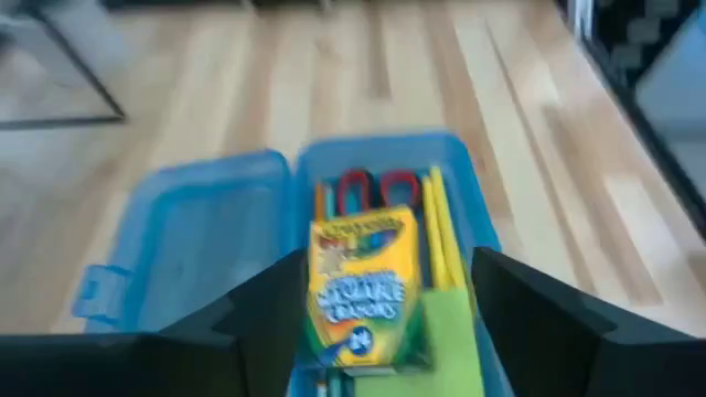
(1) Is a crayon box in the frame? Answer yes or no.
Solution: yes
